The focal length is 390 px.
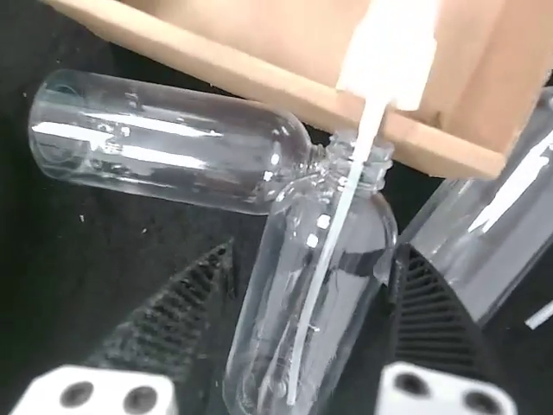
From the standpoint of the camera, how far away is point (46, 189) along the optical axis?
0.175 m

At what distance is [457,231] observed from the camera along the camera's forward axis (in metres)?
0.137

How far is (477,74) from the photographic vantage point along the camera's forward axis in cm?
15.1

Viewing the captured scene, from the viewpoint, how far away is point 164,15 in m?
0.164

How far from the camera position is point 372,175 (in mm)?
112

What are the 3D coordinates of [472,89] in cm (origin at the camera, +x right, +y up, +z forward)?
(7.6, 4.3, 14.9)

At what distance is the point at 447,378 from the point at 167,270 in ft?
0.416

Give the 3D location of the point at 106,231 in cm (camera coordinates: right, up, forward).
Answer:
(-7.3, -1.2, 17.5)

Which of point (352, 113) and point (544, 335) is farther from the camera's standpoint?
point (544, 335)

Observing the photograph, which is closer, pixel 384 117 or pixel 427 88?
pixel 384 117

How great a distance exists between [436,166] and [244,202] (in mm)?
68

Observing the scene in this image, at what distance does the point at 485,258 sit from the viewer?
13.6cm

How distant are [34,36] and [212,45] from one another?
10.2 centimetres

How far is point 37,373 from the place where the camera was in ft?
0.596

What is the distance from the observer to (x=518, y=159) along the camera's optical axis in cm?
13.3

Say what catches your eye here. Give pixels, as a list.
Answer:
- gripped bottle (306, 347)

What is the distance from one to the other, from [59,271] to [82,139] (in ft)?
0.239
